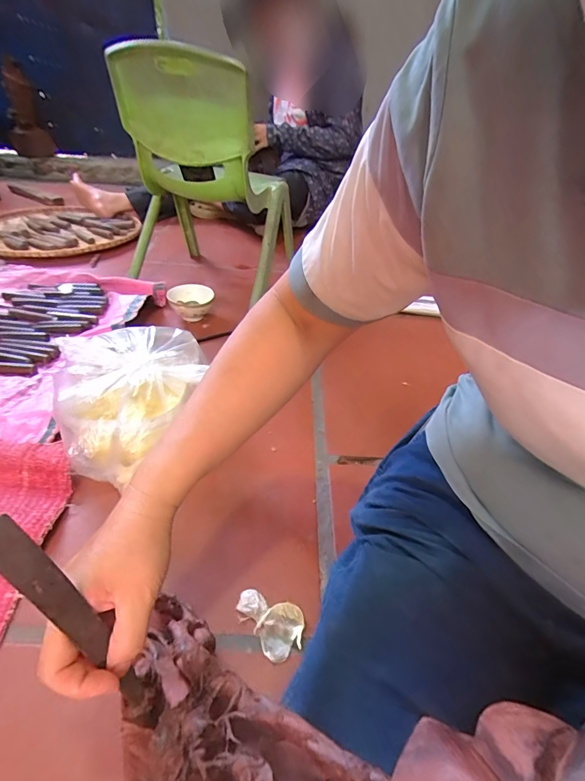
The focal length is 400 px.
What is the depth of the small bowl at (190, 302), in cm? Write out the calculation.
Edges: (166, 298), (214, 298)
Actual span ≈ 11.5 cm
Apparent span = 214 - 166 = 48 px
Distance = focal length × actual span / apparent span = 400 × 11.5 / 48 = 95.8 cm
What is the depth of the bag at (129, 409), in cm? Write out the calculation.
Edges: (121, 328), (121, 491)
Actual span ≈ 25.2 cm
Apparent span = 491 - 328 = 163 px
Distance = focal length × actual span / apparent span = 400 × 25.2 / 163 = 61.8 cm
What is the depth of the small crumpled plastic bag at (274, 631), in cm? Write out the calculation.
Edges: (243, 590), (288, 657)
Actual span ≈ 9.1 cm
Apparent span = √((288 - 243)² + (657 - 590)²) = 81 px
Distance = focal length × actual span / apparent span = 400 × 9.1 / 81 = 44.9 cm
